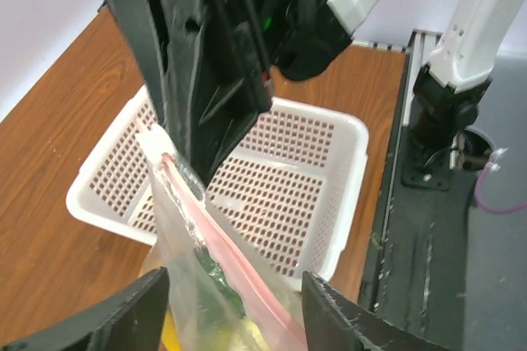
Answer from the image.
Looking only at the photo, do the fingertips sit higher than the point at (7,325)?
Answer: yes
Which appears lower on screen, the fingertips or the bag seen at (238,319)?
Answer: the bag seen at (238,319)
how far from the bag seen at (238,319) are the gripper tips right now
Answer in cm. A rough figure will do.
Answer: 2
